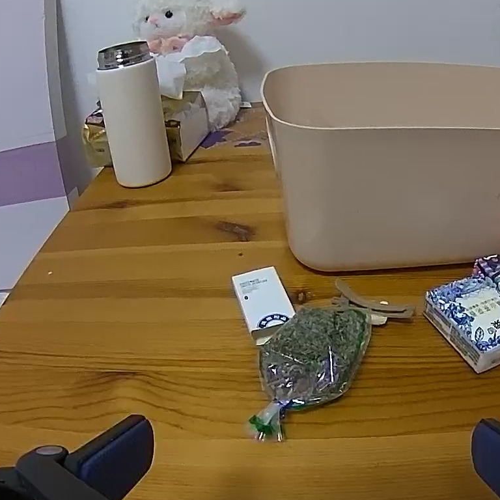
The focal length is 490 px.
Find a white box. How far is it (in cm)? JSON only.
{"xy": [262, 303], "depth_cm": 31.3}
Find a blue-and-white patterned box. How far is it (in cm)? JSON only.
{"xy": [480, 325], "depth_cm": 27.9}
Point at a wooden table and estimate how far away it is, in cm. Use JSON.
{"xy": [157, 283], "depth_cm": 35.8}
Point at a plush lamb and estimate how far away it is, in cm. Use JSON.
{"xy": [190, 42], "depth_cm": 54.6}
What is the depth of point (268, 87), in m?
0.392
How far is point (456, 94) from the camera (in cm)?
45.3
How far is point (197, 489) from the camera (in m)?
0.224
